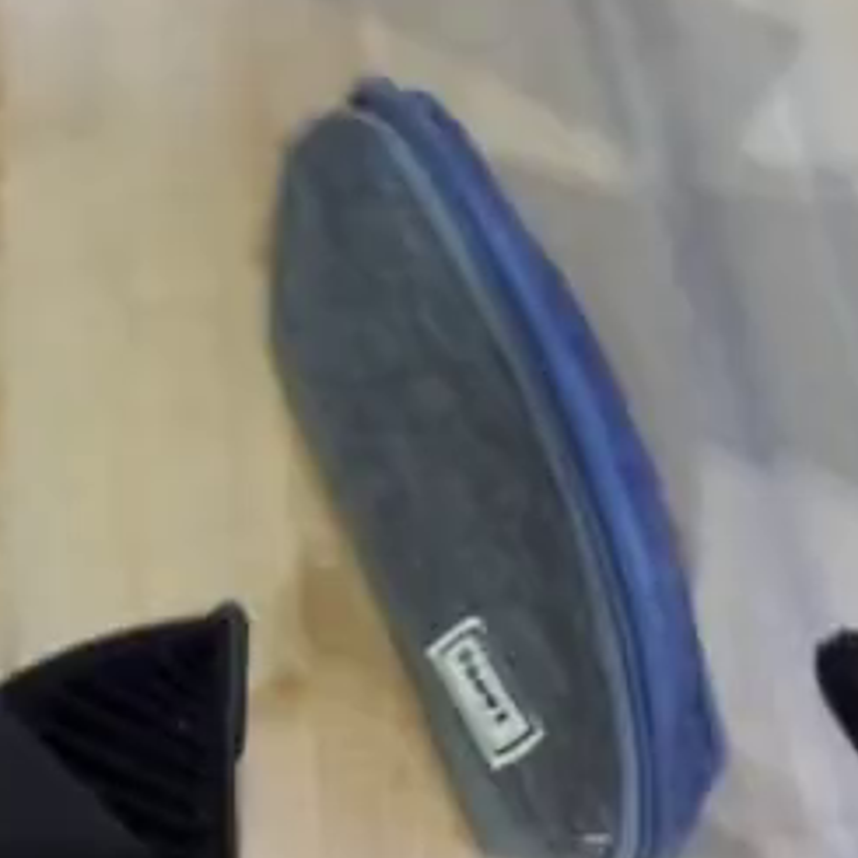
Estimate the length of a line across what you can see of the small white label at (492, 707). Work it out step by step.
Physical span ≈ 3.5 cm
Endpoints: (451, 631), (520, 756)
Span in pixels = √((520 - 451)² + (756 - 631)²) = 143 px
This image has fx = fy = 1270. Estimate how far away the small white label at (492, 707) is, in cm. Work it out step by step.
Depth = focal length × physical span / span in pixels = 1270 × 3.5 / 143 = 31.1 cm
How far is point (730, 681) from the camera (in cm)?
37.4
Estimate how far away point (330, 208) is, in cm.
36.2
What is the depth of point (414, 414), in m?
0.333
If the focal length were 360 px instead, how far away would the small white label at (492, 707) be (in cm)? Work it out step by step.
Depth = focal length × physical span / span in pixels = 360 × 3.5 / 143 = 8.8 cm
